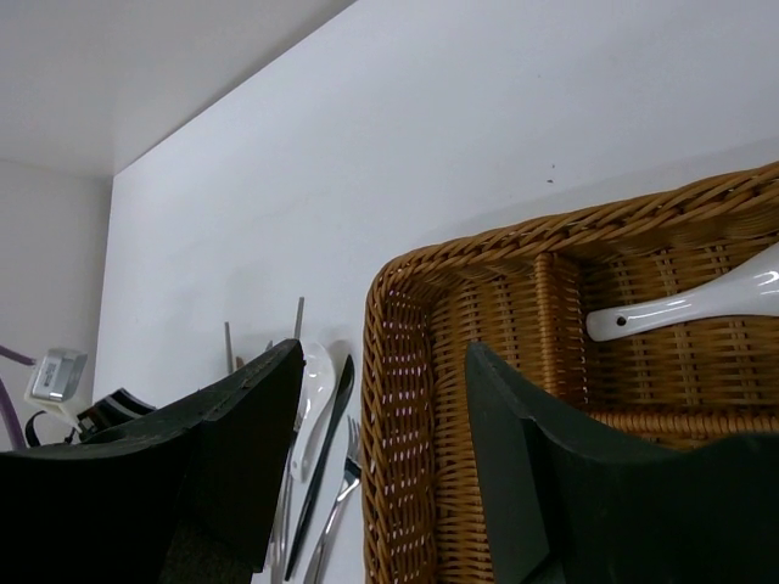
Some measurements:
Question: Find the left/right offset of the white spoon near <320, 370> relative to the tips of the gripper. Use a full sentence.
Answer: Compared with the fingertips, the white spoon near <320, 370> sits off to the side by 66 mm left.

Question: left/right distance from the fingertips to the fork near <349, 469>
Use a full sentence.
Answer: Lining my fingers up with the fork near <349, 469> takes a sideways move of 36 mm left.

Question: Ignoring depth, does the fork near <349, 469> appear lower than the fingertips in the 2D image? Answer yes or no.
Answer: Yes.

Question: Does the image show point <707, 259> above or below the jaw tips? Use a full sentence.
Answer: Point <707, 259> appears above the jaw tips in the image.

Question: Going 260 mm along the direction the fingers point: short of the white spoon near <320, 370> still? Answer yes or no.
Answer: no

